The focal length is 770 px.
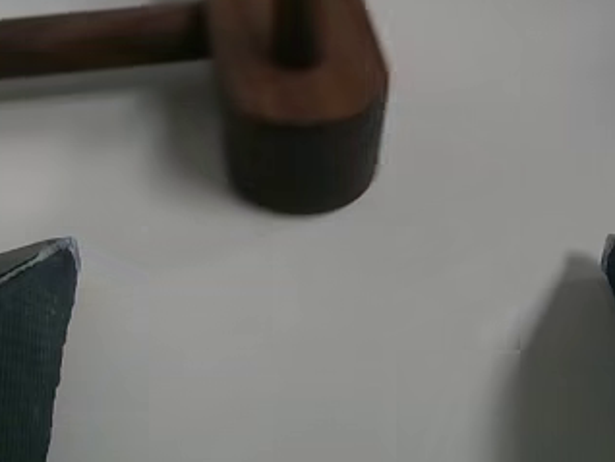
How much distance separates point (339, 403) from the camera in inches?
3.73

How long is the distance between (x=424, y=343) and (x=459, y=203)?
0.024 metres

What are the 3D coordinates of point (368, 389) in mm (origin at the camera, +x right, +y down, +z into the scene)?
(8, 20, 96)

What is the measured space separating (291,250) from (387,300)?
0.60 inches

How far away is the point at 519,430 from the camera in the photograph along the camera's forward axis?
0.094 meters

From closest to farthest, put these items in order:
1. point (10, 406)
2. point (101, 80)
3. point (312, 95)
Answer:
point (10, 406), point (312, 95), point (101, 80)

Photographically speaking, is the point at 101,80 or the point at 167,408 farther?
the point at 101,80

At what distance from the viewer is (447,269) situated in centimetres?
10.7

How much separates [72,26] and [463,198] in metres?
0.066

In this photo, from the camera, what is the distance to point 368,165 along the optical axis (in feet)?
0.363

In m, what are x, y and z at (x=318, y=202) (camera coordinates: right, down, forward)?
(0.001, -0.004, 0.110)

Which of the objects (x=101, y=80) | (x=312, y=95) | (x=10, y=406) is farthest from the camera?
(x=101, y=80)

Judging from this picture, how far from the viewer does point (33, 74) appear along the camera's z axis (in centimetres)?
11.8

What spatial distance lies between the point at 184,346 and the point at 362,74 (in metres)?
0.043

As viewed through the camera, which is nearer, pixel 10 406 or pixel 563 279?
pixel 10 406

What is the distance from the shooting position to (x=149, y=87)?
0.125 meters

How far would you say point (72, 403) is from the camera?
0.305 feet

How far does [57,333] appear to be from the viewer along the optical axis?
93 millimetres

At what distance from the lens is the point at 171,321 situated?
100mm

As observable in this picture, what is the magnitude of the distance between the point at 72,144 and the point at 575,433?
0.082 meters

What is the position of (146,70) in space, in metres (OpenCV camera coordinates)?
(-0.027, -0.027, 0.127)
